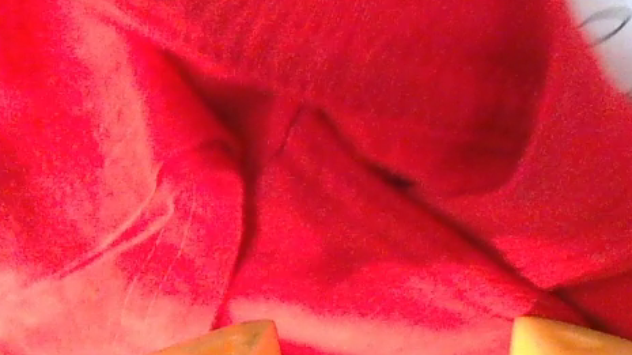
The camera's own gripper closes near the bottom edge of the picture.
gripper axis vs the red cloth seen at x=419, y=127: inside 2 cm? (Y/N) N
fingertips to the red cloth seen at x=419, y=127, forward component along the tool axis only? 0.9 cm
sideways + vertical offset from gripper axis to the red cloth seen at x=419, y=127 right: 0.3 cm, then up: 3.7 cm
